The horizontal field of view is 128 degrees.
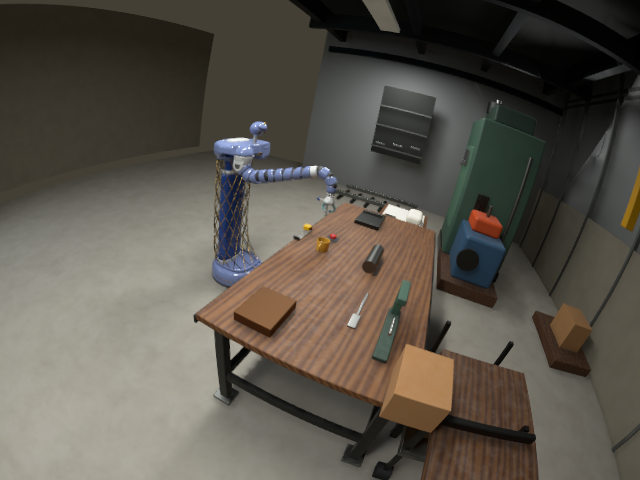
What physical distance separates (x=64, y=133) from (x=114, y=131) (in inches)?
64.63

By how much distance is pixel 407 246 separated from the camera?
2.62 m

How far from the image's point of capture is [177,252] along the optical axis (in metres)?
3.33

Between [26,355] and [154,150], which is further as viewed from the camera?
[154,150]

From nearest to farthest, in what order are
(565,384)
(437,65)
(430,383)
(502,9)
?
(430,383)
(565,384)
(502,9)
(437,65)

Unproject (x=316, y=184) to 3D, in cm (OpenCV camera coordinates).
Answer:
(-9.1, -144.7, 739.3)

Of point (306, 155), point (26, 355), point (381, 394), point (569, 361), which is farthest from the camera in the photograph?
point (306, 155)

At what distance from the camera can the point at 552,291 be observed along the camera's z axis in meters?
3.98

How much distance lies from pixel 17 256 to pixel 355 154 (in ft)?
24.75

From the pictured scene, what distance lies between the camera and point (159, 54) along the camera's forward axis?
6562mm

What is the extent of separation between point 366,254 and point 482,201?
269.9 cm

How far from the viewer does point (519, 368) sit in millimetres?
2402

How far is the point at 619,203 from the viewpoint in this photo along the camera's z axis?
8.312 ft

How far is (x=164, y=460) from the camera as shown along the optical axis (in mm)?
1210

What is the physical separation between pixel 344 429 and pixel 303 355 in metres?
0.65

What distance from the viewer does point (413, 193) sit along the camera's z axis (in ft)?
23.45

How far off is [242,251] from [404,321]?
76.66 inches

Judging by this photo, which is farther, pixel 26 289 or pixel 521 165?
pixel 521 165

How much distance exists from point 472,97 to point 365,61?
9.374ft

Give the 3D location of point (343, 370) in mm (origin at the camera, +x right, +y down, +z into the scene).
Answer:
(107, 594, 1213)

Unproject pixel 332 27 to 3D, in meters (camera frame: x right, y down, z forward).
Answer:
(0.270, -4.590, 5.024)

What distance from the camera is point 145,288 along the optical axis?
2599 millimetres
